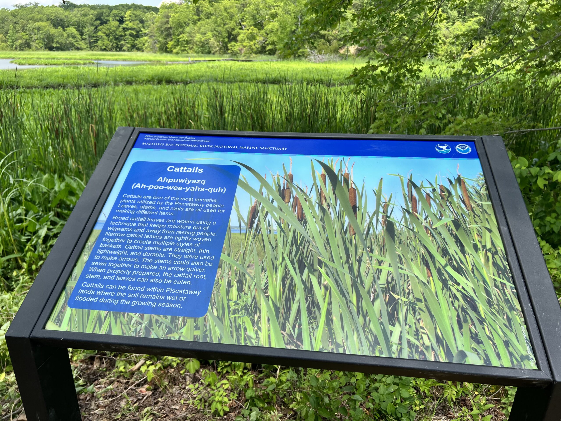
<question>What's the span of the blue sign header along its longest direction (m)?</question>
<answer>approximately 0.89 metres</answer>
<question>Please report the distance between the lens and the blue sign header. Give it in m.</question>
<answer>approximately 1.38 metres</answer>
